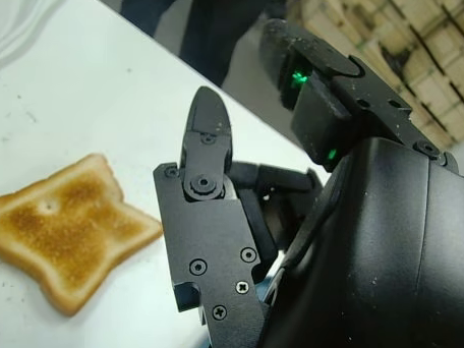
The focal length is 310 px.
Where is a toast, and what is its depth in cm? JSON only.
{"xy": [61, 230], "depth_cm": 21.3}
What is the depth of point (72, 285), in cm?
20.1
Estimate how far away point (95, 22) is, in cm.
35.3
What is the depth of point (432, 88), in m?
2.686
